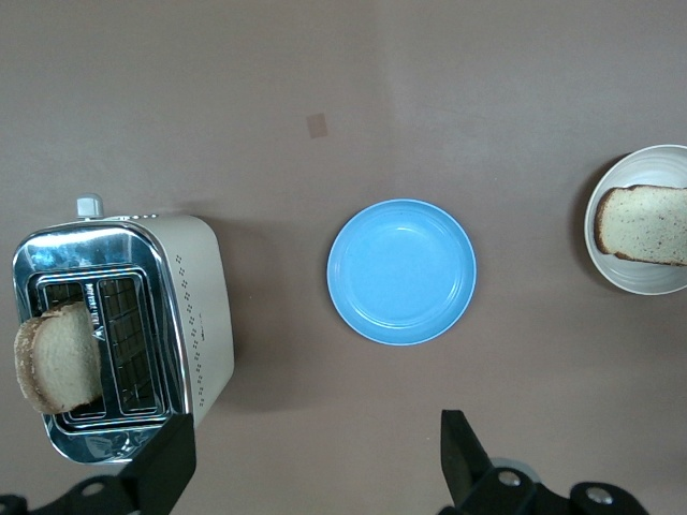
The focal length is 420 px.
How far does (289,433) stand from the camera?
61.4cm

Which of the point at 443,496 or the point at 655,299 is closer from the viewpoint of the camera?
the point at 655,299

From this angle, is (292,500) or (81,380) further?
(292,500)

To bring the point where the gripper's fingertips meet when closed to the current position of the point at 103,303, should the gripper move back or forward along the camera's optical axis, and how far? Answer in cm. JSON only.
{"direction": "forward", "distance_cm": 23.7}

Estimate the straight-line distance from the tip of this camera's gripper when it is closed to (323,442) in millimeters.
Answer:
498

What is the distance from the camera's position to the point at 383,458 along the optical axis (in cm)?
62.0

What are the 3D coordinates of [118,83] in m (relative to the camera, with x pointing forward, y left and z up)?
(0.542, 0.301, 0.236)

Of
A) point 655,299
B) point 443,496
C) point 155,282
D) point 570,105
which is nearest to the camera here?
point 155,282

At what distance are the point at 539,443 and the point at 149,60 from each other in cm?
76.8

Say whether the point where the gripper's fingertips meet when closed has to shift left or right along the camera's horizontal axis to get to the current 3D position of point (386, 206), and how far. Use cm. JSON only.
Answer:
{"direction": "right", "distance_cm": 6.3}

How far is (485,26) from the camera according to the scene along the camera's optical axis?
534 millimetres

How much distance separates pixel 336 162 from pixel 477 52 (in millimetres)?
232

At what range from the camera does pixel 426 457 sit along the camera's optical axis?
24.41 inches

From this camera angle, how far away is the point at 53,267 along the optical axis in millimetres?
392

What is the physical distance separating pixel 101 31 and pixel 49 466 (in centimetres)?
62.6

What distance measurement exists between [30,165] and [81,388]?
342 mm

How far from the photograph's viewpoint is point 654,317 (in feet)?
1.93

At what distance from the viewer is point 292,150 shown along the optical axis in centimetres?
55.6

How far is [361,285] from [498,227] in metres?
0.20

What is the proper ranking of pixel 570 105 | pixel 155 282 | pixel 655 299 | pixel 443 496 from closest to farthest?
pixel 155 282, pixel 570 105, pixel 655 299, pixel 443 496

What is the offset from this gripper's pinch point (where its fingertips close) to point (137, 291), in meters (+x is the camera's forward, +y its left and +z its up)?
(0.234, 0.191, 0.034)

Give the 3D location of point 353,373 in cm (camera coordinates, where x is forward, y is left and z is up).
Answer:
(60.1, -1.0, -16.2)

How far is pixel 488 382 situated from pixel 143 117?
605 mm

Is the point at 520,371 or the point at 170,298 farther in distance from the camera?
the point at 520,371

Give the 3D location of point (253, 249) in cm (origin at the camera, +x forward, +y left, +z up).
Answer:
(57.4, 12.8, 1.7)

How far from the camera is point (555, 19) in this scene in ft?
1.75

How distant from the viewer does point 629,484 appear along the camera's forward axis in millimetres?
627
